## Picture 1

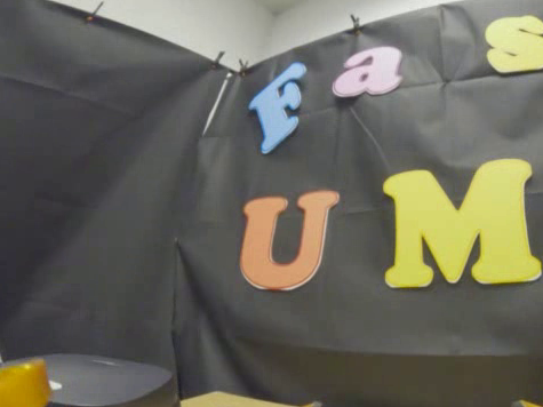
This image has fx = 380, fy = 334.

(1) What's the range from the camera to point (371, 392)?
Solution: The depth is 0.74 m.
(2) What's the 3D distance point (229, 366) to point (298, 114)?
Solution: 0.95 m or so.
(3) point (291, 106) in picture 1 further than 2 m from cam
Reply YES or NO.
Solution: NO.
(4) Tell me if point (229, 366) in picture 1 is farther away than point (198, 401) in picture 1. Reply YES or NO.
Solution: YES.
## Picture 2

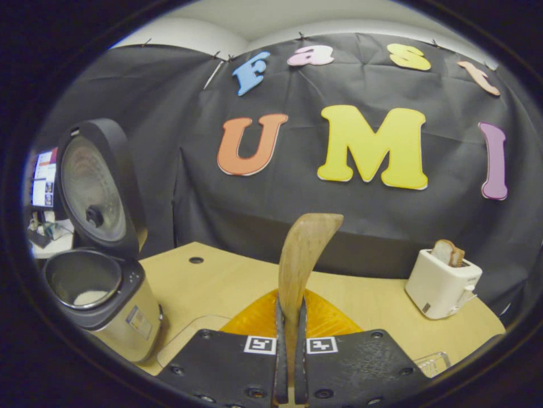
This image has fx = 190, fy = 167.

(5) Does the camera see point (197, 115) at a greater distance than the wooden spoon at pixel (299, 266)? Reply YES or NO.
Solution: YES.
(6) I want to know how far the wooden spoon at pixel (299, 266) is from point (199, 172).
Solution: That's roughly 0.91 m.
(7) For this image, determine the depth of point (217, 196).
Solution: 0.82 m or so.
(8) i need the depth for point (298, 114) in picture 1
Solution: Its depth is about 1.28 m.
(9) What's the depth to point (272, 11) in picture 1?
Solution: The camera is 2.68 m from point (272, 11) in picture 1.
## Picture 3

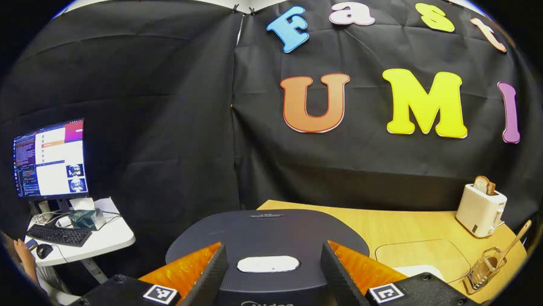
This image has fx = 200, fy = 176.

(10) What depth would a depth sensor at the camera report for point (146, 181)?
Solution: The depth is 0.74 m.
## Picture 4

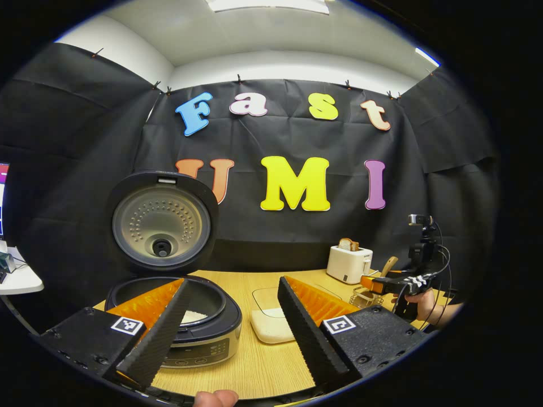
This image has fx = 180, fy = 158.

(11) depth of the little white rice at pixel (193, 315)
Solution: That's 0.29 m.
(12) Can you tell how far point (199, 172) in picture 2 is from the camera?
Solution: The camera is 0.89 m from point (199, 172) in picture 2.
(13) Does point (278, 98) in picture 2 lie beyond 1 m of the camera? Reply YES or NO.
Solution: NO.
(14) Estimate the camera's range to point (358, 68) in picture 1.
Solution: 1.20 m or so.
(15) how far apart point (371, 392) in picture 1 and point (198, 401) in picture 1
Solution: That's roughly 0.49 m.
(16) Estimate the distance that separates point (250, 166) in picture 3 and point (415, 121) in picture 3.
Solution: It's about 0.76 m.
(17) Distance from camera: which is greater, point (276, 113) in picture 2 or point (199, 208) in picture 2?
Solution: I'd go with point (199, 208) in picture 2.
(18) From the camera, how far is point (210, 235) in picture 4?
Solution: About 0.34 m from the camera.
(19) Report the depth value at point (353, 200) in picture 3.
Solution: Looks like 0.70 m.
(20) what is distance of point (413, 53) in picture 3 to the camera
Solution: Its depth is about 0.48 m.
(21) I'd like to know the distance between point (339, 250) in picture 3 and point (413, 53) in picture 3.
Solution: I'd say 0.81 m.
